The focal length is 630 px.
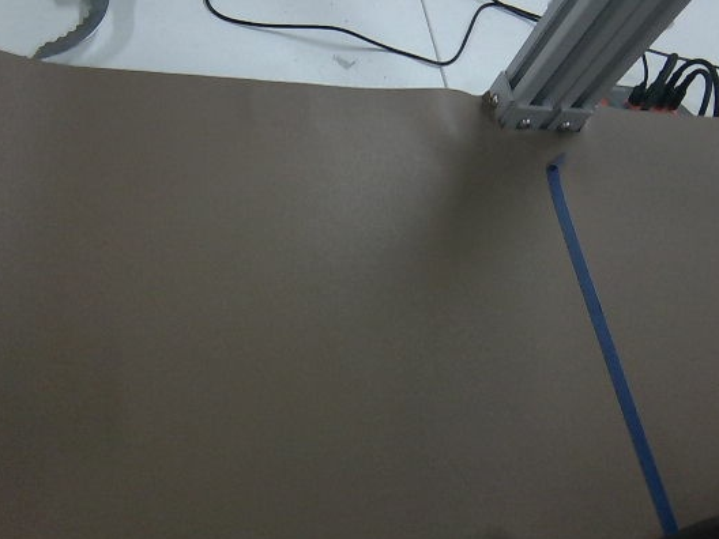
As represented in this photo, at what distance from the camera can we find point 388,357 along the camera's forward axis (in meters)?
0.335

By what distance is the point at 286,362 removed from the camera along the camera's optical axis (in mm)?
319

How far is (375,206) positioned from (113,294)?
15.3 centimetres

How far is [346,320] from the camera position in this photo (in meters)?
0.338

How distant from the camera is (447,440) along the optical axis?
324 millimetres

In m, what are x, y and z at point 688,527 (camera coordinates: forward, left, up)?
(0.341, -0.176, -0.138)

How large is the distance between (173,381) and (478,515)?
16.1 cm

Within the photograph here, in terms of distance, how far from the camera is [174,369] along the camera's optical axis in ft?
0.990

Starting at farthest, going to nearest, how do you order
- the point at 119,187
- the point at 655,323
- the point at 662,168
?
1. the point at 662,168
2. the point at 655,323
3. the point at 119,187

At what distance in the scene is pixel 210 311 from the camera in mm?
319

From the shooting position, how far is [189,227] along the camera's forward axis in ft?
1.101

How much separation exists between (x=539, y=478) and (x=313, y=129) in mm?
236

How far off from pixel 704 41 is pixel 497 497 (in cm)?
66.8

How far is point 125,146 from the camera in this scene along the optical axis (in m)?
0.346

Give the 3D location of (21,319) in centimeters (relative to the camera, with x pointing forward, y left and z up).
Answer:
(29.2, 15.5, -2.3)

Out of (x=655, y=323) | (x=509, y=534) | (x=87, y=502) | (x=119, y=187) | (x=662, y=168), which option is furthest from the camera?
(x=662, y=168)

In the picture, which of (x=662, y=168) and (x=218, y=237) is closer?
(x=218, y=237)

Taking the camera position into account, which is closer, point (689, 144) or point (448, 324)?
point (448, 324)

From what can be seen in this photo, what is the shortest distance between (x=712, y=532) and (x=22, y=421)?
35.1cm

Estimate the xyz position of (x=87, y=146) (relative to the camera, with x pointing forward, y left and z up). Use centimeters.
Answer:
(33.9, 14.6, 6.6)

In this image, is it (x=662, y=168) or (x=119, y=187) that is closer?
(x=119, y=187)

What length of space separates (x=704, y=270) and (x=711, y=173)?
0.308 feet

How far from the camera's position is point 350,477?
30.3 centimetres
